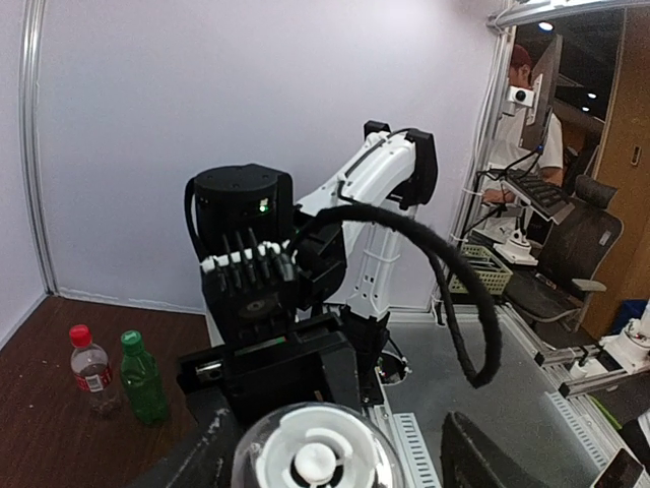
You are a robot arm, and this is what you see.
- farther from lens, the point at [159, 303] or the point at [570, 70]: the point at [570, 70]
- the point at [284, 85] range from camera: 59.3 cm
- the point at [173, 164] camera distance: 62.6 cm
- lens-to-point at [620, 278] distance: 185.8 cm
- distance camera to the point at [426, 418]: 53.6 cm
- distance from camera to the point at [240, 289]: 12.0 cm
